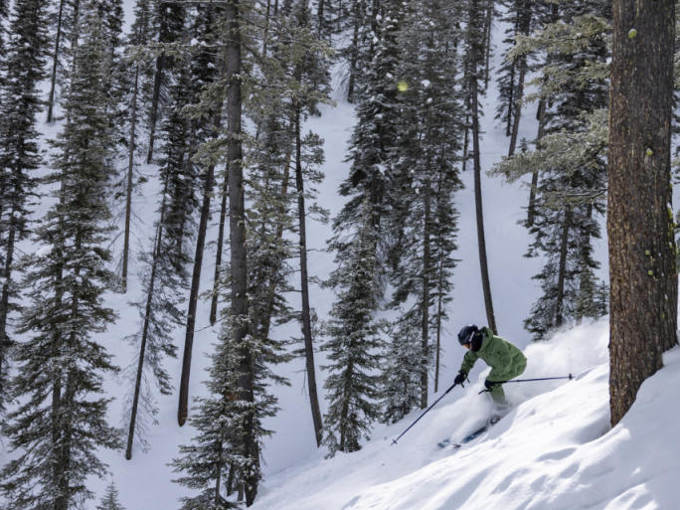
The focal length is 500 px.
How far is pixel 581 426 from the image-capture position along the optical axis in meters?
5.04

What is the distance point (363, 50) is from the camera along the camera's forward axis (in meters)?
40.3

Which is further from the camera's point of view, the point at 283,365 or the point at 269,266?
the point at 283,365

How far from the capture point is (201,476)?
14655mm

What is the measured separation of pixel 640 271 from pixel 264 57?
10.1 meters

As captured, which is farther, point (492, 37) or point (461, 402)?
point (492, 37)

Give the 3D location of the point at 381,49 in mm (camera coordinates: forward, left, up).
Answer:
(26103, -2222, 10925)

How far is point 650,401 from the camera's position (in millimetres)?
4489

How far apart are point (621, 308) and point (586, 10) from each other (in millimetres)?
20119

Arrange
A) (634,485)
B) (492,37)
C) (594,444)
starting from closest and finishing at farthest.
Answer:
(634,485), (594,444), (492,37)

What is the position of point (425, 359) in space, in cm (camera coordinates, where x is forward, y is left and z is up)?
(2097, -365, -437)

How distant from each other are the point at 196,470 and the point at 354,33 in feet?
133

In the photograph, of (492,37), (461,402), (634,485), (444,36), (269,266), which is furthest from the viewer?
(492,37)

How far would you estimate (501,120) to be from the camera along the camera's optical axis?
40.8 metres

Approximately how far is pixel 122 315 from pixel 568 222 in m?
22.3

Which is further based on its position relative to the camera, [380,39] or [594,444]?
[380,39]

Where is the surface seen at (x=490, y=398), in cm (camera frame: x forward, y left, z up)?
(934, -285, -269)

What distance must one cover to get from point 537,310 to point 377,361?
7.66 m

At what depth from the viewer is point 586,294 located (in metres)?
18.0

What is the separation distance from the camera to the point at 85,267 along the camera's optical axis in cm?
1486

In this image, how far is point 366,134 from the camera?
86.3 feet

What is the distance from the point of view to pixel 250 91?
1184cm

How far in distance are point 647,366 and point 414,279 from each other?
1960 cm
